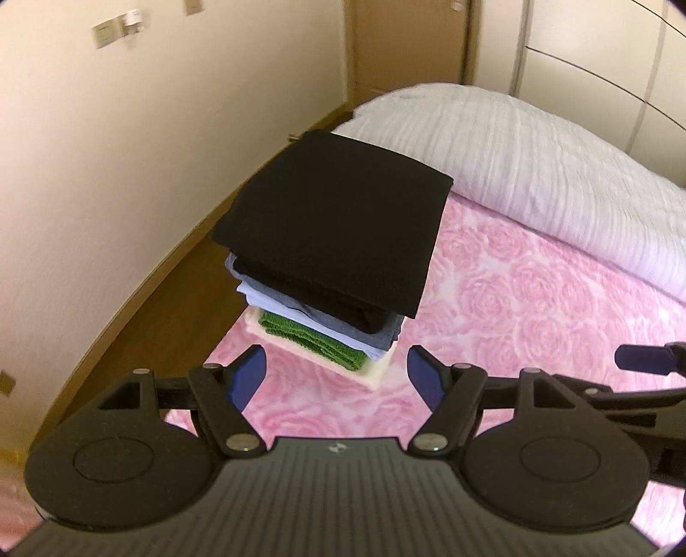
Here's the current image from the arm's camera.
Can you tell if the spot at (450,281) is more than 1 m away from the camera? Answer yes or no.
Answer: No.
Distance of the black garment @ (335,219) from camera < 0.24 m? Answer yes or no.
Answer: No.
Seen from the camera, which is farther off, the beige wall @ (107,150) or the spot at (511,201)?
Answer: beige wall @ (107,150)
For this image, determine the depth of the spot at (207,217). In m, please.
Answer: 1.498
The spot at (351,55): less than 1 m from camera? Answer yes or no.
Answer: No.
